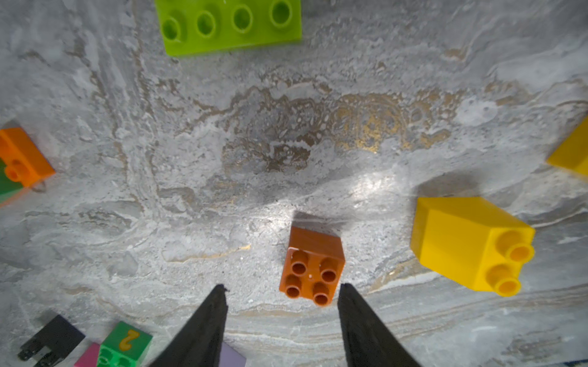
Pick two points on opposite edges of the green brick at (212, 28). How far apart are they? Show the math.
Physical span ≈ 6.4 cm
Edge pixels: (160, 28), (301, 28)
Span in the image = 301 − 160 = 141 px
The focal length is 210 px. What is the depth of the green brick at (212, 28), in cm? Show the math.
Depth = focal length × physical span ÷ span in the image = 210 × 6.4 ÷ 141 = 9.5 cm
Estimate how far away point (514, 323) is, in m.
0.133
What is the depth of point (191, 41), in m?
0.095
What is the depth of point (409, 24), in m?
0.091
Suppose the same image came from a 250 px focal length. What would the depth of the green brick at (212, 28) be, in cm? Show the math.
Depth = focal length × physical span ÷ span in the image = 250 × 6.4 ÷ 141 = 11.3 cm
